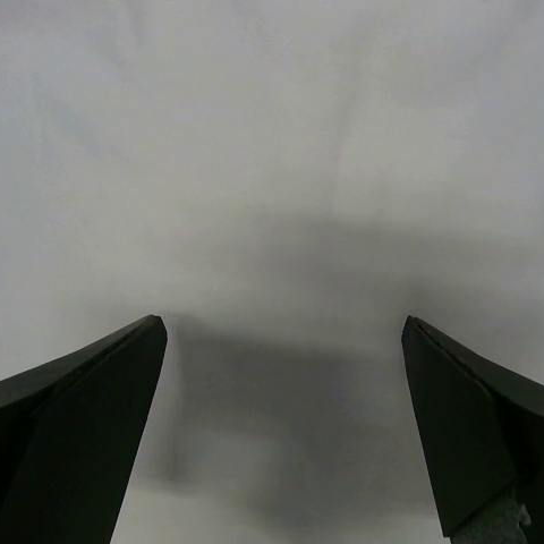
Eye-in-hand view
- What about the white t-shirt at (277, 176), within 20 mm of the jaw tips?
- no
